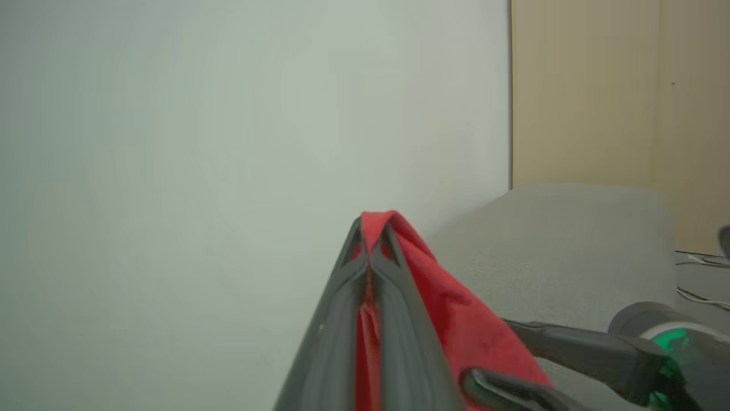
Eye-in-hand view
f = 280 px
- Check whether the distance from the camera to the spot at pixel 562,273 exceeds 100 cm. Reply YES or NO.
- NO
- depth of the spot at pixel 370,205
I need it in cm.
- ~77.5 cm
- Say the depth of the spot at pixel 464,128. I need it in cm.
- ~102.9 cm
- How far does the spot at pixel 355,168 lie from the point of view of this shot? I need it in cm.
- ~73.1 cm
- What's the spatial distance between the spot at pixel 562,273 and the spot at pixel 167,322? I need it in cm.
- ~71.7 cm
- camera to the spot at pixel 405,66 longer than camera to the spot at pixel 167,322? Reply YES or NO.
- YES
